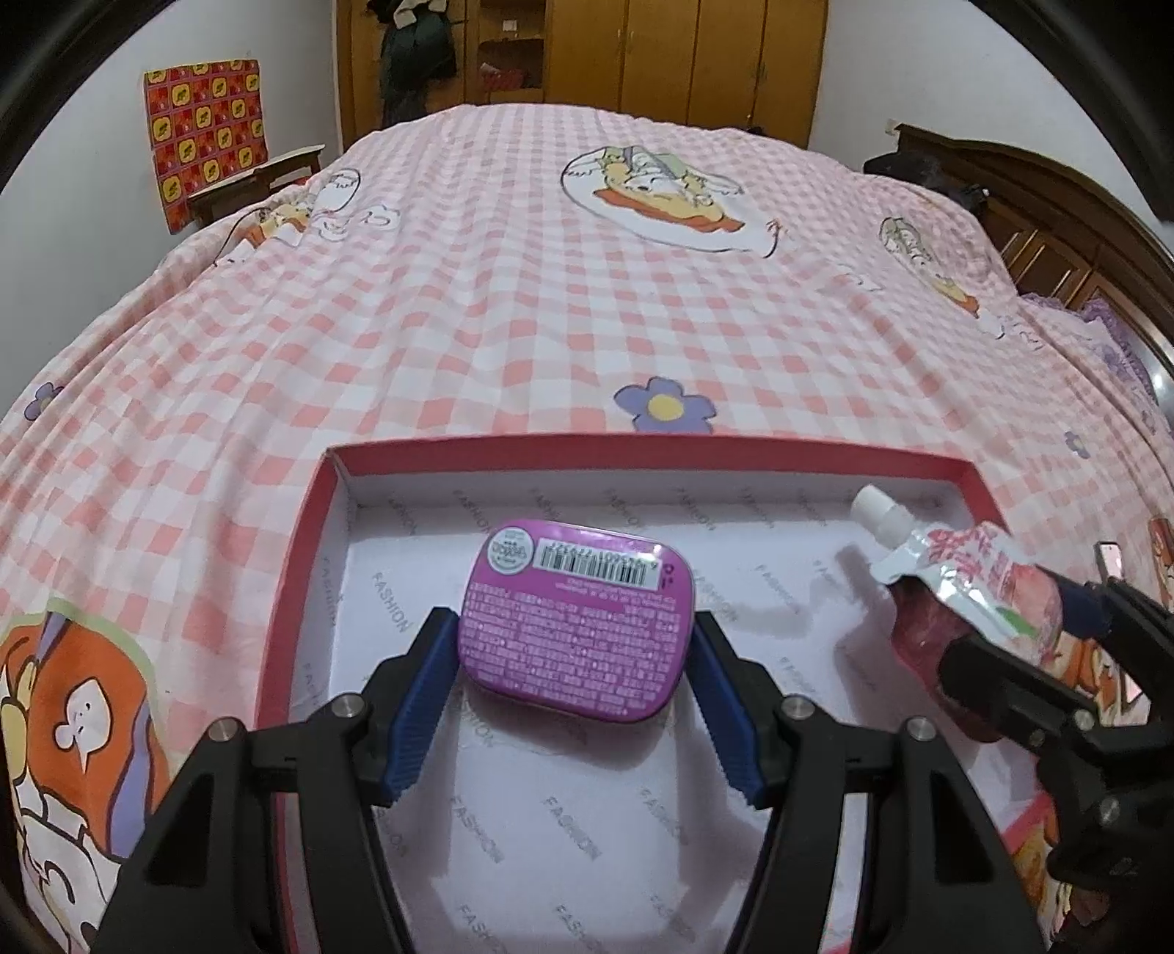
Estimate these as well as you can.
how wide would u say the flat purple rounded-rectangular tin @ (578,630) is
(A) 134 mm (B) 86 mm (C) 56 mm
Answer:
C
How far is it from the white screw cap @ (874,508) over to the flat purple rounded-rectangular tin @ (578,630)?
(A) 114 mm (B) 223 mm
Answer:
A
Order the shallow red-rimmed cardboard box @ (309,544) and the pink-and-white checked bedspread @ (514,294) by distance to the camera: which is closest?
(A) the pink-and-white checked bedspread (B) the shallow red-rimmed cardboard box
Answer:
B
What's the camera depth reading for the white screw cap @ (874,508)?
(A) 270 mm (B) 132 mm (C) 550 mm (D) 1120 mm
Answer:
B
